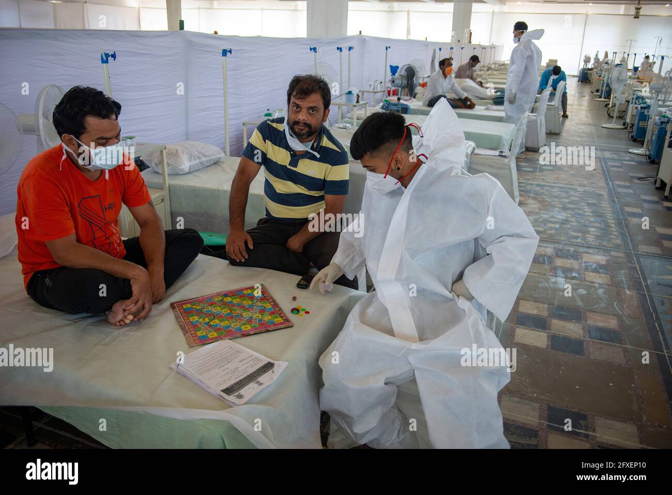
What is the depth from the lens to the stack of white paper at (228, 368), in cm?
143.0
